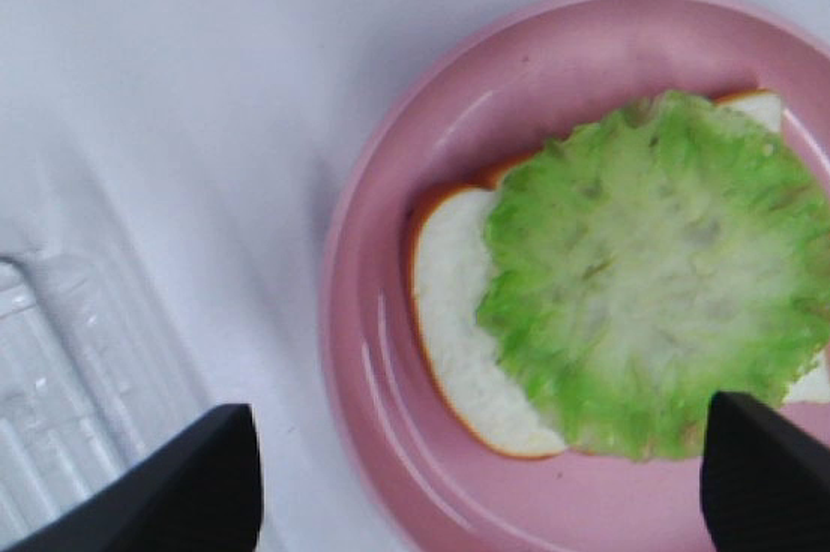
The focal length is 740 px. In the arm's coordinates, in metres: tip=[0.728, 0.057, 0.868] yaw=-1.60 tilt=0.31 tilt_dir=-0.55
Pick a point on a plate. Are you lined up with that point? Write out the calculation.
Plate: pixel (578, 543)
Spot straight below the gripper: (413, 323)
Offset right in the picture ≈ 0.060 m
Offset up in the picture ≈ -0.081 m
Picture right, in the arm's axes = (cos(yaw), sin(yaw)) = (cos(-1.60), sin(-1.60)) = (-0.029, -1.000)
Picture up, in the arm's axes = (-sin(yaw), cos(yaw)) = (1.000, -0.029)
Move = offset right * picture right + offset up * picture up = 0.060 * (-0.029, -1.000) + (-0.081) * (1.000, -0.029) = (-0.083, -0.058) m
New position = tip + move = (0.728, 0.057) + (-0.083, -0.058) = (0.645, -0.001) m
Distance to move = sqrt((-0.083)^2 + (-0.058)^2) = 0.101 m
Lined up (within 0.02 m)? 0.101 >= 0.02, so no
